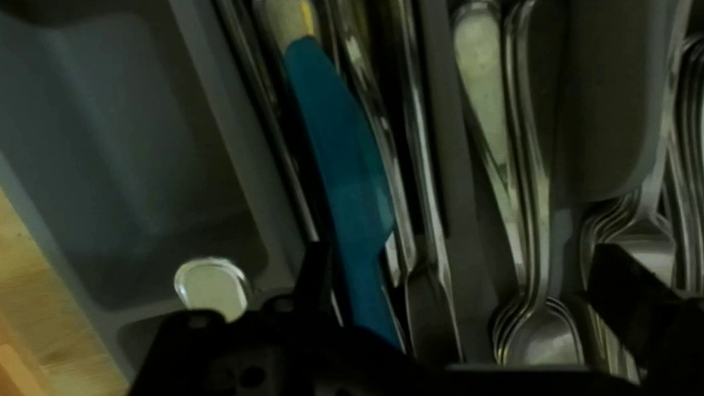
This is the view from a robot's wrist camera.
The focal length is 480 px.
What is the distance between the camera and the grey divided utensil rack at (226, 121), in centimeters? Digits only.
13.8
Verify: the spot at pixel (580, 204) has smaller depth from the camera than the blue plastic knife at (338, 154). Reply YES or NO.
NO
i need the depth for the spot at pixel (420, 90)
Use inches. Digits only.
5.8
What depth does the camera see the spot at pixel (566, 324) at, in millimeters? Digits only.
214
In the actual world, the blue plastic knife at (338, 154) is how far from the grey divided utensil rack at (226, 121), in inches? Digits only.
1.5
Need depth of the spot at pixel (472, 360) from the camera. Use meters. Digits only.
0.221
